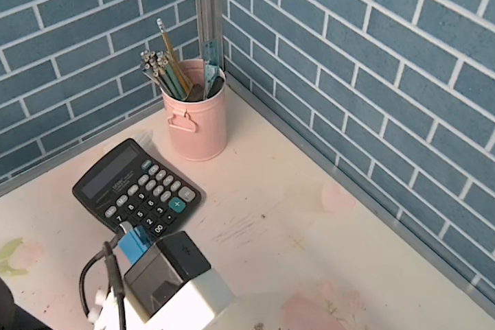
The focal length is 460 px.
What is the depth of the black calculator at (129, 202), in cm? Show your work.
Actual size ≈ 11.5 cm
Endpoints: (108, 227), (163, 164)
Size in the image = √((163 − 108)² + (227 − 164)²) = 84 px
Depth = focal length × actual size ÷ size in the image = 460 × 11.5 ÷ 84 = 63.0 cm
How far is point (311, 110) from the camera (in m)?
0.72
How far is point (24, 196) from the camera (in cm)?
68.2
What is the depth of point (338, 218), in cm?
66.1
